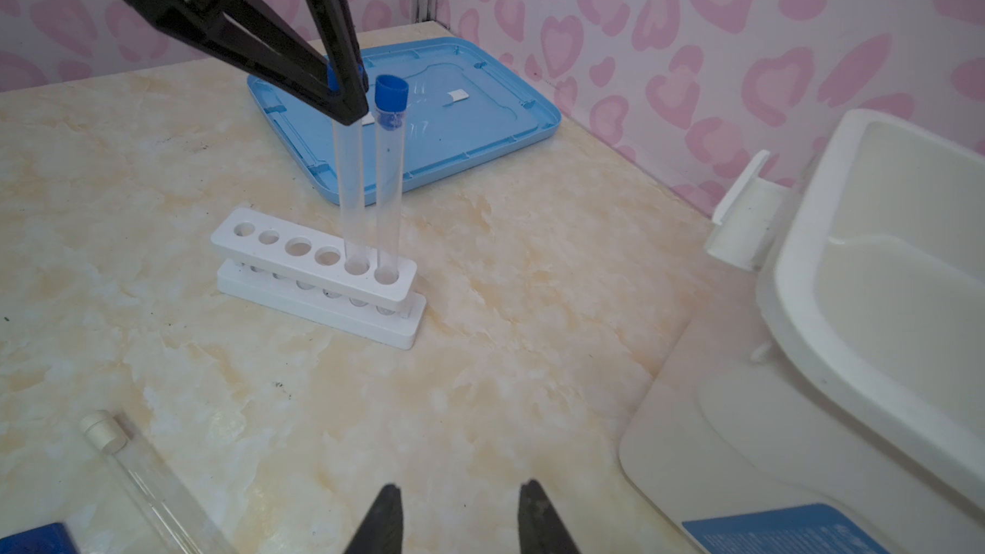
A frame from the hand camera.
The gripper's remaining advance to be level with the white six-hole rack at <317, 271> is 0.17 m.
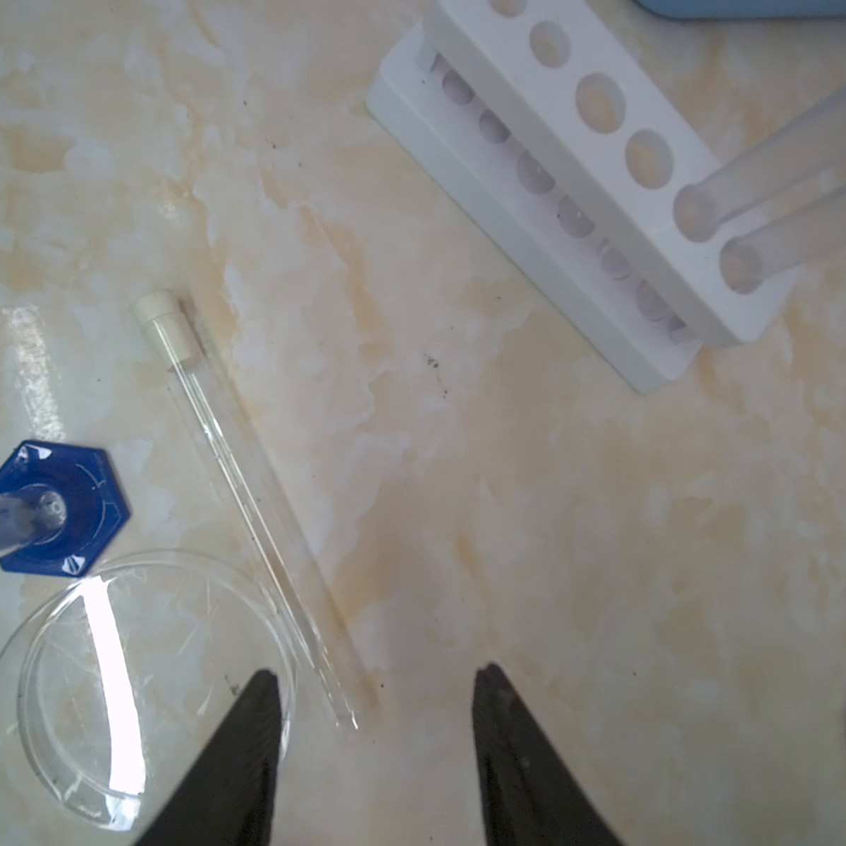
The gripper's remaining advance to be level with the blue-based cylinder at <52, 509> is 0.06 m.
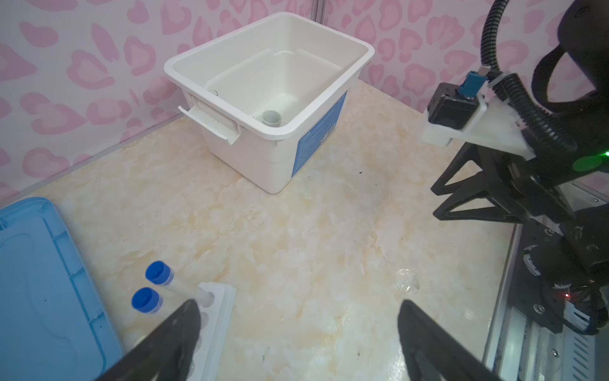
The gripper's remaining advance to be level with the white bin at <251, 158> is 0.28 m.
